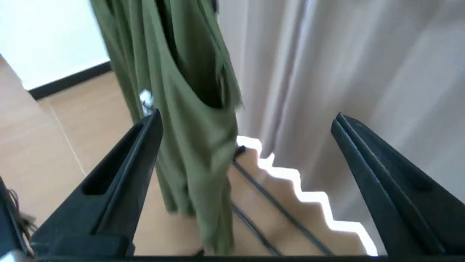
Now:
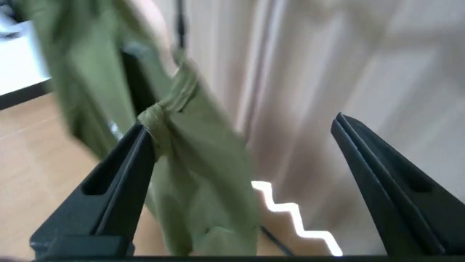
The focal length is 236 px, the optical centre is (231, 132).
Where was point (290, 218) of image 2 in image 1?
[321, 209]
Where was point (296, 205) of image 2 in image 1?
[325, 194]
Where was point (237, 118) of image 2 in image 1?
[267, 104]
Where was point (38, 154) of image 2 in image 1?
[75, 138]
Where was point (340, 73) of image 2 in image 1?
[385, 49]
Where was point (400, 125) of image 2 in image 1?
[457, 106]
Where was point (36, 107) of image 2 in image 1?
[73, 94]
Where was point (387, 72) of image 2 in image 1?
[445, 45]
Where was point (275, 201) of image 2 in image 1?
[303, 190]
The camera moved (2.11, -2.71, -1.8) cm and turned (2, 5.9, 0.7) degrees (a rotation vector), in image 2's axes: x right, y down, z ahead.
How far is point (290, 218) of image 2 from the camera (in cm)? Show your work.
Same point in image 1: (321, 209)
Lens distortion: small
Without the rotation = (321, 209) rotated by (-2, -5.9, -0.7) degrees = (296, 215)
Disparity in x = 296 - 290 = 6 px, too small to triangulate
Estimated depth ~ 107.1 cm
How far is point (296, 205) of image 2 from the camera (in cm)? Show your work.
Same point in image 1: (325, 194)
Lens distortion: small
Without the rotation = (325, 194) rotated by (-2, -5.9, -0.7) degrees = (299, 200)
Disparity in y = 200 - 205 = -5 px, too small to triangulate
Estimated depth ~ 111.2 cm
